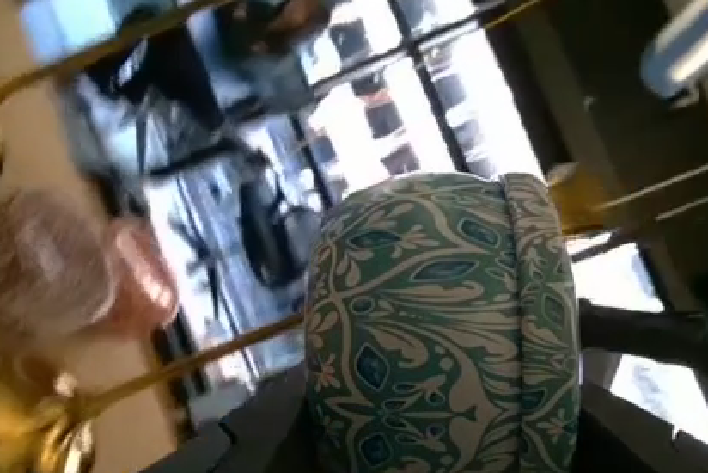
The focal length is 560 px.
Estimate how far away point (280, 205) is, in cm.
310.8
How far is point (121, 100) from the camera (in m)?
2.609
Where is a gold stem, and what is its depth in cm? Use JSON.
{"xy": [73, 64], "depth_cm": 23.9}
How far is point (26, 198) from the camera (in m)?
0.228
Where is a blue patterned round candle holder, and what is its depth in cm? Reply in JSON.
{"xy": [444, 337], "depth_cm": 7.7}
